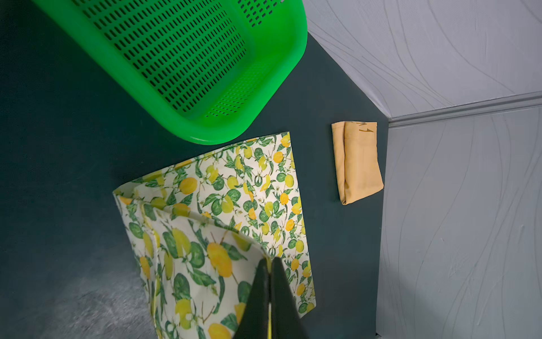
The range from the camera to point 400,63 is 50.1 cm.
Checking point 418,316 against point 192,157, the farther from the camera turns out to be point 418,316.
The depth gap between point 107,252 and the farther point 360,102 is 36.4 cm.
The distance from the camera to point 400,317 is 58.9 cm.
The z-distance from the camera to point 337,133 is 47.5 cm.
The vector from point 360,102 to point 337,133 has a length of 18.0 cm.
